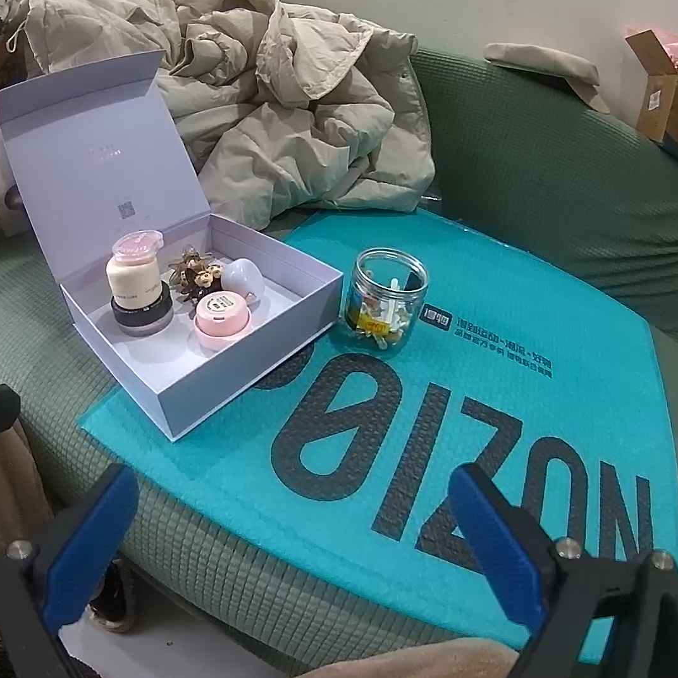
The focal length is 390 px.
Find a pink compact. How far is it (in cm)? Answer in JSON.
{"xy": [224, 314], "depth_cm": 35.0}
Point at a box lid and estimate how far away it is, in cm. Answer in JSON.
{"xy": [100, 163], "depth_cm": 37.8}
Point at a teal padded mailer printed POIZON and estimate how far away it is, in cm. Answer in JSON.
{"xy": [525, 374], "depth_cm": 38.8}
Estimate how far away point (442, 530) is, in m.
0.265
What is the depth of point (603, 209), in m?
0.498
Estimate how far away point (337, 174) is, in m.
0.531
